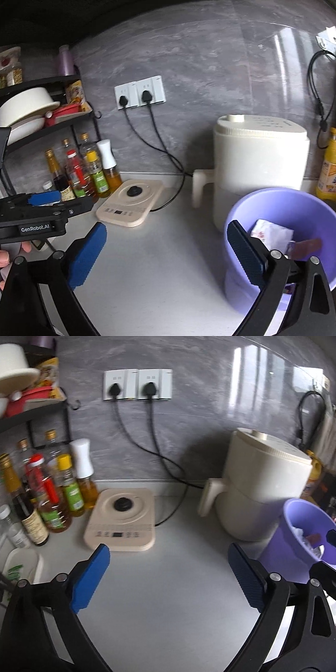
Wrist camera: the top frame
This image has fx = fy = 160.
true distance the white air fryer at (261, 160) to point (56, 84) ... 0.666m
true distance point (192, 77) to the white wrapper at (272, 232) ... 0.433m
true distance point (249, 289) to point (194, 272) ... 0.195m
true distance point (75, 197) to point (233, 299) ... 0.601m
